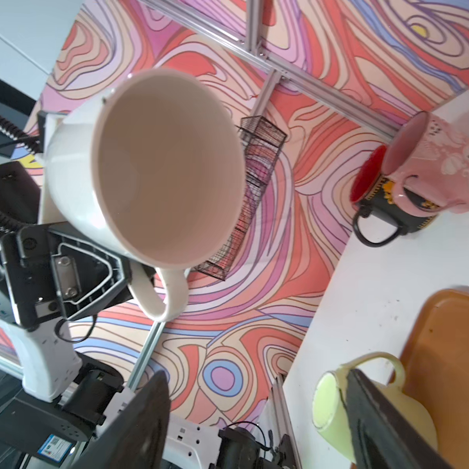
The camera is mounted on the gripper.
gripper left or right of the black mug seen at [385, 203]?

left

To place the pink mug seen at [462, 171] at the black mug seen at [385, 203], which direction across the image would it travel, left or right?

left

